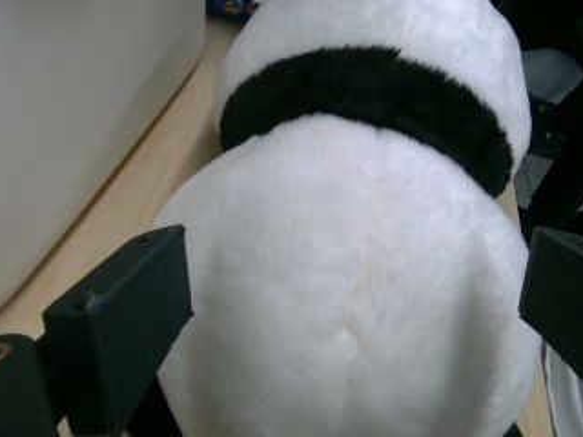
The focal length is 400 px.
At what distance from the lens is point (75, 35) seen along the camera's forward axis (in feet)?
0.518

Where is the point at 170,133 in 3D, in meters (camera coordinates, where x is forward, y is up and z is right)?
(0.256, 0.054, -0.076)

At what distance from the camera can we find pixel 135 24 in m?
0.194

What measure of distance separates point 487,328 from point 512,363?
0.014 metres

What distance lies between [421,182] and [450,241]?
0.74 inches

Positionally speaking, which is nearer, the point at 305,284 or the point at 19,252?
the point at 305,284

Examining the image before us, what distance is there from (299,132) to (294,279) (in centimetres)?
4.9

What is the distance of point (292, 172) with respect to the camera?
11.4 centimetres

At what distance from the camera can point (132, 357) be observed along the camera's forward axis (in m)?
0.070

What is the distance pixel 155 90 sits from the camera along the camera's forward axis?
0.796ft

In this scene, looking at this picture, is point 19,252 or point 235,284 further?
point 19,252

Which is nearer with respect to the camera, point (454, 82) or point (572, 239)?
point (572, 239)

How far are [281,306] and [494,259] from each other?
0.055 meters

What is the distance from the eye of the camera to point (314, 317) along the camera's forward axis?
99 mm

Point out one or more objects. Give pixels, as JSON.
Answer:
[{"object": "black band", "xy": [372, 90]}]

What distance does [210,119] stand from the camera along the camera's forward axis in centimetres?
26.7

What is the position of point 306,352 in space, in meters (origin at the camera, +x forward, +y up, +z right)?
(0.098, -0.033, 0.004)

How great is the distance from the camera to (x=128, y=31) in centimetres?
19.1
